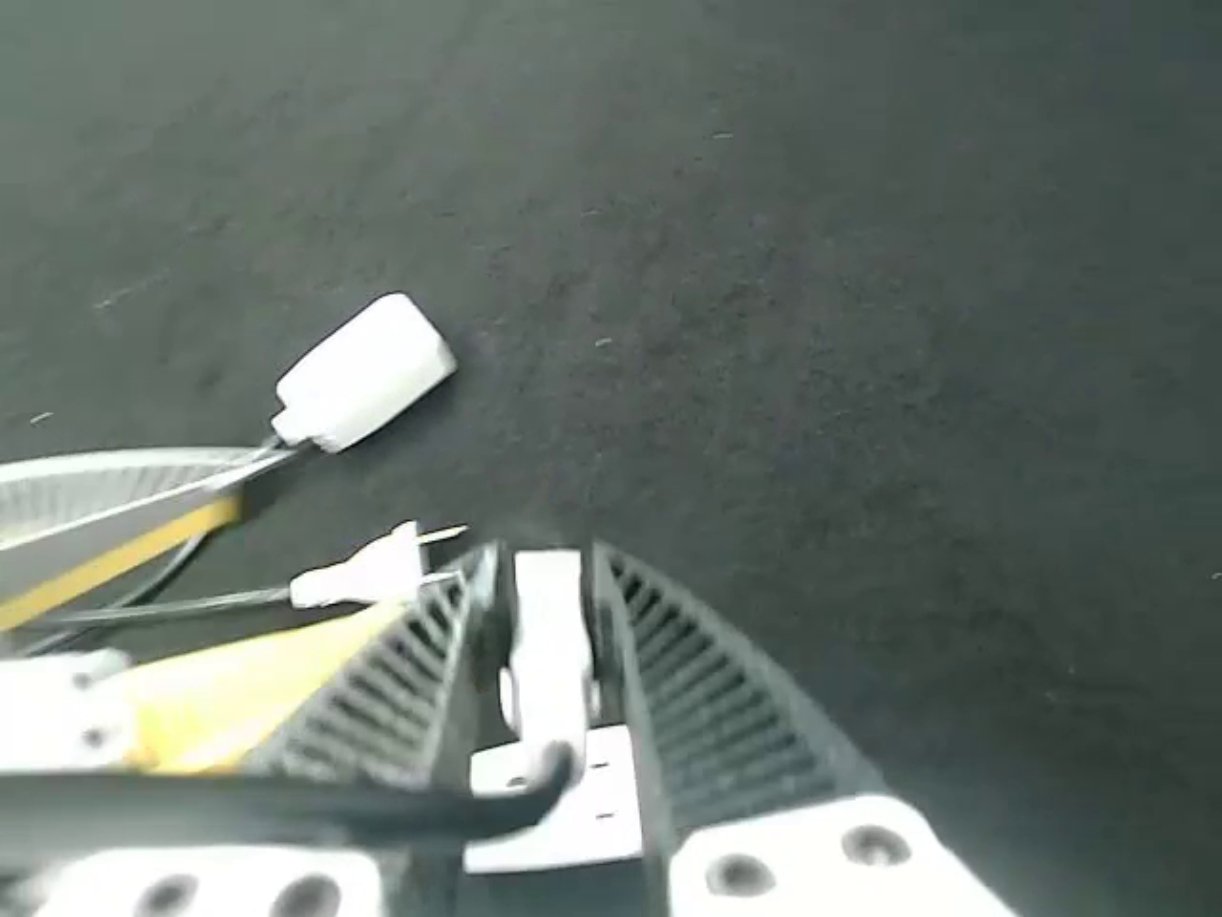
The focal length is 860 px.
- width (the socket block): 4 centimetres.
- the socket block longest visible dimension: 6 centimetres.
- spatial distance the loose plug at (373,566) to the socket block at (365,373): 7 centimetres.
